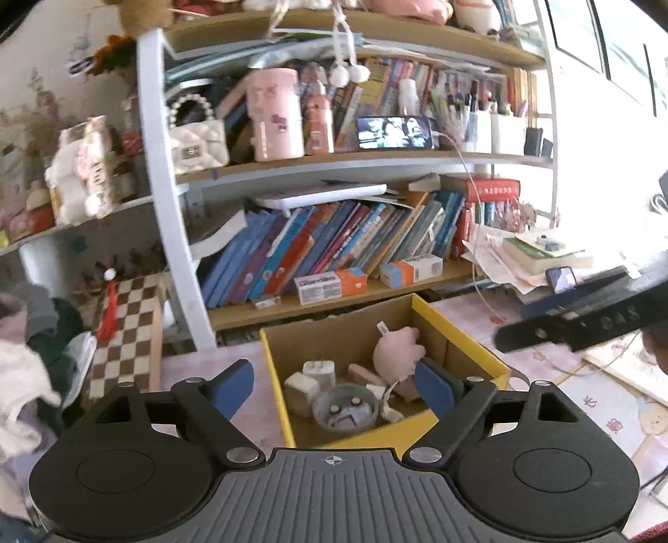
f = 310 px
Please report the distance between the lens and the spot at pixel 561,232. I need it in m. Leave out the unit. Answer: 0.641
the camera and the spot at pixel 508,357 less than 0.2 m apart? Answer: Nope
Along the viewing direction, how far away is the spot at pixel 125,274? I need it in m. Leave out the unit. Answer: 0.558
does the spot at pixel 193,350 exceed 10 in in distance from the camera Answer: Yep
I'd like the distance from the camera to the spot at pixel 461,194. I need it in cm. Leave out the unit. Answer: 70.6
